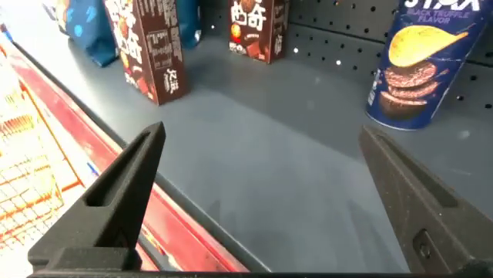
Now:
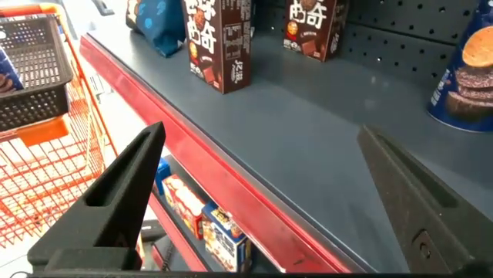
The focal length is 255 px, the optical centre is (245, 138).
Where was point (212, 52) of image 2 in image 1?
[140, 61]
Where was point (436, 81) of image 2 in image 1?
[372, 80]
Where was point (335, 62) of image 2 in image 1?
[281, 64]
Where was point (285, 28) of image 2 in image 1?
[229, 31]
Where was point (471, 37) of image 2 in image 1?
[394, 37]
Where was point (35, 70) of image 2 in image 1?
out of view
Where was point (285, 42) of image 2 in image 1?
[231, 45]
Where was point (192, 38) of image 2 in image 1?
[121, 46]
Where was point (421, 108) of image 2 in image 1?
[360, 108]
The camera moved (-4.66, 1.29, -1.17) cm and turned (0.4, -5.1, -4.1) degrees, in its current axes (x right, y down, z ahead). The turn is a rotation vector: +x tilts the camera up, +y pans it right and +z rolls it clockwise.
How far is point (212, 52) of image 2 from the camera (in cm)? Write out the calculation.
In image 1: (140, 61)
Lens distortion: small
Corrected for the turn = (140, 61) rotated by (-0.4, 5.1, 4.1) degrees = (171, 59)
Parallax in x = 171 - 212 = -41 px
Pixels from centre = 171 - 245 = -74 px
Depth = (focal length · move right - pixels from centre · move ahead) / parallax = (255 · (-4.66) - (-74) · (-1.17)) / (-41) = (-1188.3 - 86.58) / (-41) = -1274.88 / (-41) = 31.1 cm
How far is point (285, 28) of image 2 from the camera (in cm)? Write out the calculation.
In image 1: (229, 31)
Lens distortion: small
Corrected for the turn = (229, 31) rotated by (-0.4, 5.1, 4.1) degrees = (259, 33)
Parallax in x = 259 - 285 = -26 px
Pixels from centre = 259 - 245 = 14 px
Depth = (focal length · move right - pixels from centre · move ahead) / parallax = (255 · (-4.66) - 14 · (-1.17)) / (-26) = (-1188.3 - (-16.38)) / (-26) = -1171.92 / (-26) = 45.1 cm
